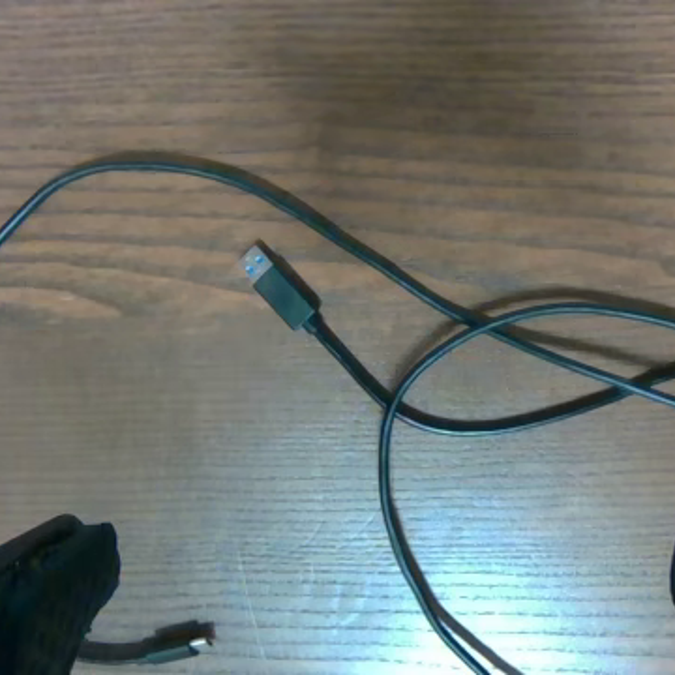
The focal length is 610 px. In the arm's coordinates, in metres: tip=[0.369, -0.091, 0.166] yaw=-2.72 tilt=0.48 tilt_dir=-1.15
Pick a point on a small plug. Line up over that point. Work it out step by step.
Small plug: at (280, 287)
Going straight down, the gripper lands at: (396, 424)
Offset right in the picture ~ -0.051 m
Offset up in the picture ~ 0.059 m
Picture right, in the arm's axes = (cos(yaw), sin(yaw)) = (cos(-2.72), sin(-2.72)) = (-0.912, -0.409)
Picture up, in the arm's axes = (-sin(yaw), cos(yaw)) = (0.409, -0.912)
Move = offset right * picture right + offset up * picture up = -0.051 * (-0.912, -0.409) + 0.059 * (0.409, -0.912) = (0.071, -0.033) m
Goal = tip + move = (0.369, -0.091) + (0.071, -0.033) = (0.440, -0.124) m
Distance to move = sqrt(0.071**2 + (-0.033)**2) = 0.078 m
Lined up before the move (within 0.02 m)? 0.078 >= 0.02, so no
